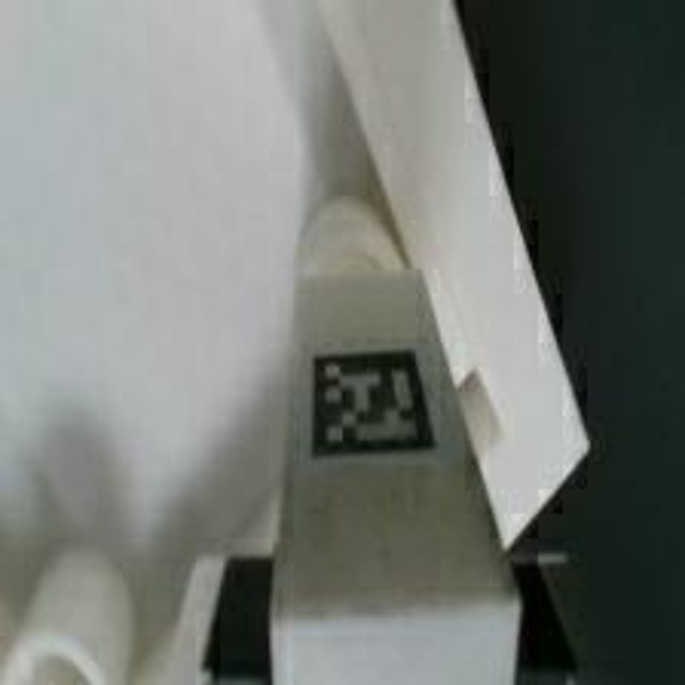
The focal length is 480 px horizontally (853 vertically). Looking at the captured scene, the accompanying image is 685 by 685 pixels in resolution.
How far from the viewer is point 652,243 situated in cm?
16.5

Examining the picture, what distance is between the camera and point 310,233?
0.150 m

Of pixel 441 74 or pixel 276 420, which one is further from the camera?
pixel 276 420

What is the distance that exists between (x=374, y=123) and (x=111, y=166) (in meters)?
0.081

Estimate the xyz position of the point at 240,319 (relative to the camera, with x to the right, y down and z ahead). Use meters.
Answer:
(-0.035, -0.003, 0.158)

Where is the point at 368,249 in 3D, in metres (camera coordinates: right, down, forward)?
(0.006, -0.015, 0.143)

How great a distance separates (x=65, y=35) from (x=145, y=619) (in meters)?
0.112

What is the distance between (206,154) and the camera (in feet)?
0.482

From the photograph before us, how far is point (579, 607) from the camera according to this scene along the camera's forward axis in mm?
192

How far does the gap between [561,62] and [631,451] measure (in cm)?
8.7

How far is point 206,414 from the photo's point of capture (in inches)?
6.40

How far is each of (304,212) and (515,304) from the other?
6.5 centimetres

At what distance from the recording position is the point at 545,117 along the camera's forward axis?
6.08 inches

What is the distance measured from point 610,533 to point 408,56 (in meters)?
0.135

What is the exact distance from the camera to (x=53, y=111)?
0.464ft

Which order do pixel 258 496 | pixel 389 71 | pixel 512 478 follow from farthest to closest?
pixel 258 496, pixel 512 478, pixel 389 71

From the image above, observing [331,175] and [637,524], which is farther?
[637,524]

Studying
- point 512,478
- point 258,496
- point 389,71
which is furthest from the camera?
point 258,496

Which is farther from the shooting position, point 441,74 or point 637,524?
point 637,524

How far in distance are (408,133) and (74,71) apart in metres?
0.096

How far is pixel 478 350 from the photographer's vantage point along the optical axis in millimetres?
138

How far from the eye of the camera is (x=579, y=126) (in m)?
0.156

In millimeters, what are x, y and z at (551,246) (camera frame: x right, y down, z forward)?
(69, -17, 163)
